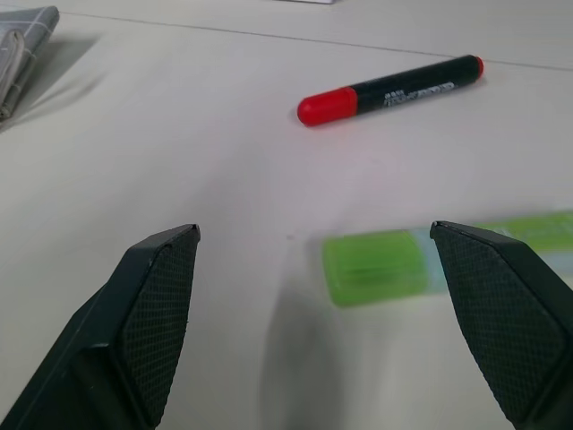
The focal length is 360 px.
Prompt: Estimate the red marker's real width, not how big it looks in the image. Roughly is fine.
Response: roughly 18 millimeters

